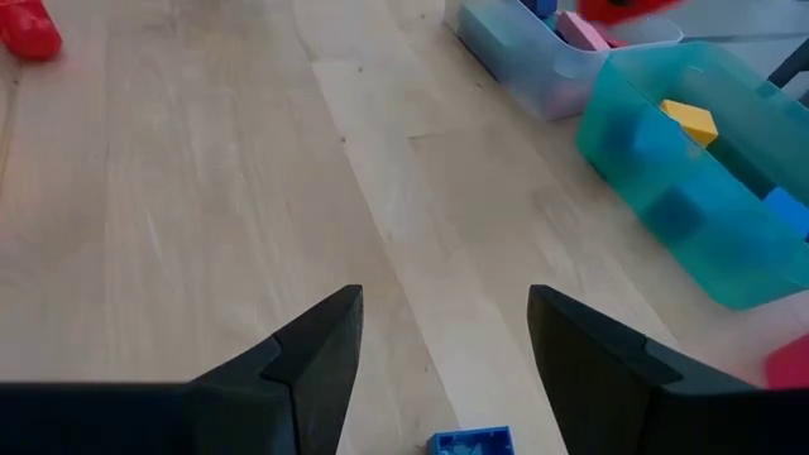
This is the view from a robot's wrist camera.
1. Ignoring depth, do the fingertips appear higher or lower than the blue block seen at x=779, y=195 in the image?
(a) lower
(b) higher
(a)
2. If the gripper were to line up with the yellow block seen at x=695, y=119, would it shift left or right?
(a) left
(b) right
(b)
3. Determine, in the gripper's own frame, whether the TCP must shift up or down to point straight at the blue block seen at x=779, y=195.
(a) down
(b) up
(a)
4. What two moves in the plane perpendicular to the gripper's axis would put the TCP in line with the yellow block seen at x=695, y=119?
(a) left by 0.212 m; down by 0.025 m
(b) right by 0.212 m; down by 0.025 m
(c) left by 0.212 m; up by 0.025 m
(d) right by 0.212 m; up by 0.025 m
(d)
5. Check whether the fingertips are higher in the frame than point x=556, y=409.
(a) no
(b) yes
(b)
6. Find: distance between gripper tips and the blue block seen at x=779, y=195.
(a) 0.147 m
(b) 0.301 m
(b)
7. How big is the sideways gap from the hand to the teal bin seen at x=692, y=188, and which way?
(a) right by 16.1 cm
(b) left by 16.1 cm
(a)
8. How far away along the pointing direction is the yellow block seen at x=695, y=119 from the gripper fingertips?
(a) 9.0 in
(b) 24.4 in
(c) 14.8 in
(a)
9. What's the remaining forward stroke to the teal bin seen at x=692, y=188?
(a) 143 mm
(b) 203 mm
(a)
